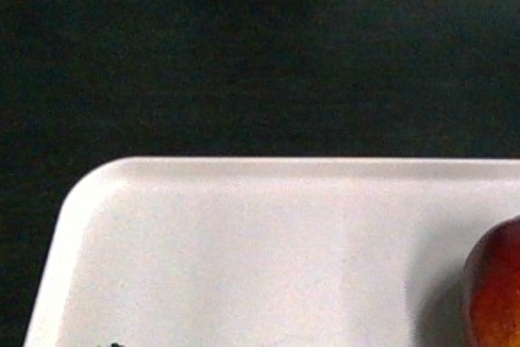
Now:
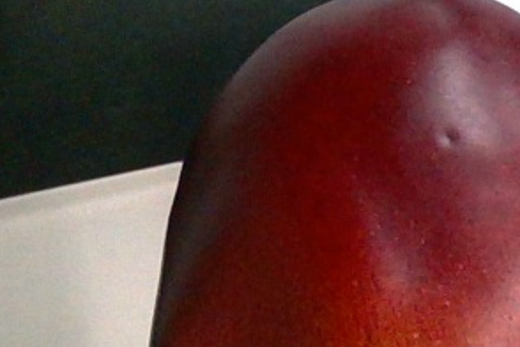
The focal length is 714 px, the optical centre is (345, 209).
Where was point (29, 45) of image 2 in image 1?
out of view
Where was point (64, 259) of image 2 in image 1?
[385, 238]
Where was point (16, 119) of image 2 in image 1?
[343, 72]
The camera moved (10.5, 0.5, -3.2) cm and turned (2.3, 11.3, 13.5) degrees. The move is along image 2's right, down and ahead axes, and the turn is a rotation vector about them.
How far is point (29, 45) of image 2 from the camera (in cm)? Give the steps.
Match in image 1: out of view, so can't triangulate
Depth ≈ 47.7 cm
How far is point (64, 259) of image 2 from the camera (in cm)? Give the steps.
Match in image 1: (385, 238)
Lens distortion: small
Corrected for the turn = (385, 238) rotated by (-2.3, -11.3, -13.5) degrees = (254, 273)
Parallax in x = 254 - 64 = 190 px
Pixels from centre = 254 - 345 = -91 px
Depth = (focal length × move right - pixels from centre × move ahead) / parallax = (714 × 10.5 - (-91) × (-3.2)) / 190 = (7497 - 291.2) / 190 = 7205.8 / 190 = 37.9 cm
